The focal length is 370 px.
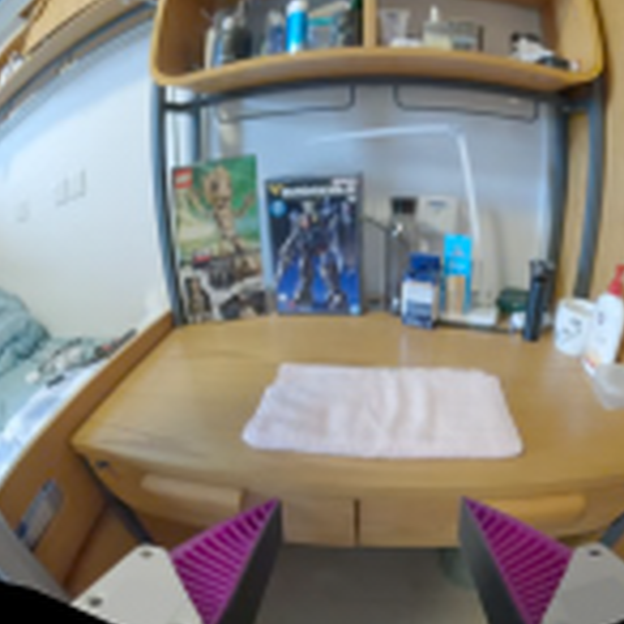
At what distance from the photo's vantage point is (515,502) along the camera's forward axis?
0.346 m

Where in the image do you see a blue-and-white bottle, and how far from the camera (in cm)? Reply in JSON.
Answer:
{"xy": [420, 297], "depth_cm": 71.4}

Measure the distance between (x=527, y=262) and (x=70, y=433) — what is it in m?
1.065

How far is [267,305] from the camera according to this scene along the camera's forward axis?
2.818 feet

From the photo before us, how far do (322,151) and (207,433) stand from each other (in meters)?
0.695

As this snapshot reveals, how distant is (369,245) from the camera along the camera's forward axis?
0.894m

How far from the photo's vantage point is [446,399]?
49.7 cm

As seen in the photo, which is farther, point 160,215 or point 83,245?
point 83,245

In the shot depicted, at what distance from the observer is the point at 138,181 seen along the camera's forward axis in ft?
3.259

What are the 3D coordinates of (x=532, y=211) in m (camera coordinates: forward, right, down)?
(0.795, 0.534, -0.269)

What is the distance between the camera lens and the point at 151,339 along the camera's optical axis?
2.516ft

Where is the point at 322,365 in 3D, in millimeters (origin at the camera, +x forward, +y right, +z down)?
(636, 17, 90)

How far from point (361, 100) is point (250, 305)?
558 mm

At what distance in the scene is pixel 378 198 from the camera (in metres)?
0.878

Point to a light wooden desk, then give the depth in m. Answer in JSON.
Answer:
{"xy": [185, 429], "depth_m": 0.500}

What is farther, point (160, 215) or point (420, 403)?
point (160, 215)

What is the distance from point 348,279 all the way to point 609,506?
2.116 ft

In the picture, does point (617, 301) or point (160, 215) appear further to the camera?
point (160, 215)

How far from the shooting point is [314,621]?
788mm
